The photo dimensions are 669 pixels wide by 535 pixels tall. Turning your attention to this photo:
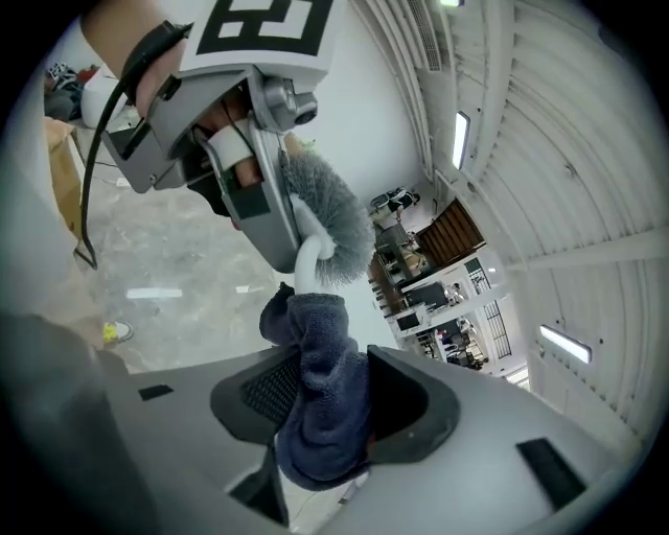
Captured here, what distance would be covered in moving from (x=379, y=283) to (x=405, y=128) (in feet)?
11.174

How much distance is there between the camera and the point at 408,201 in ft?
10.691

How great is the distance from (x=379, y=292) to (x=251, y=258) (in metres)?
2.992

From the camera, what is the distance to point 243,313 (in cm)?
99.8

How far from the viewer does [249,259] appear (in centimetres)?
124.0

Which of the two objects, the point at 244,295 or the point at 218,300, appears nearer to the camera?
the point at 218,300

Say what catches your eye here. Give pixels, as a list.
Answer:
- dark blue cloth (319,397)

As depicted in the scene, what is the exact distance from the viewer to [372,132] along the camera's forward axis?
2325 mm

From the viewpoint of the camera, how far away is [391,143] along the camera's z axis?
263.8cm

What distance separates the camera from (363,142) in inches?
98.74

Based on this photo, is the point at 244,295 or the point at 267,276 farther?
the point at 267,276

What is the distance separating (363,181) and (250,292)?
352.6 cm

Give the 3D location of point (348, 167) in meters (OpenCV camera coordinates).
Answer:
(0.294, -2.129, 2.983)

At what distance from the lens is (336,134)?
7.266ft

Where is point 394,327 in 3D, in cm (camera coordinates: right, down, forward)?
(124.2, 122.0, 304.7)

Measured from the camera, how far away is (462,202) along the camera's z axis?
2727mm

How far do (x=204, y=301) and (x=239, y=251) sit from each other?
51.6 centimetres

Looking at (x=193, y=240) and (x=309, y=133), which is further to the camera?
(x=309, y=133)
